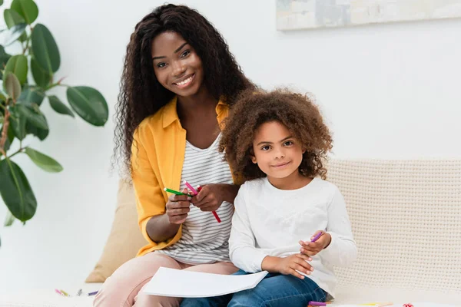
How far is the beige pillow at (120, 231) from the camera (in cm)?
363.2
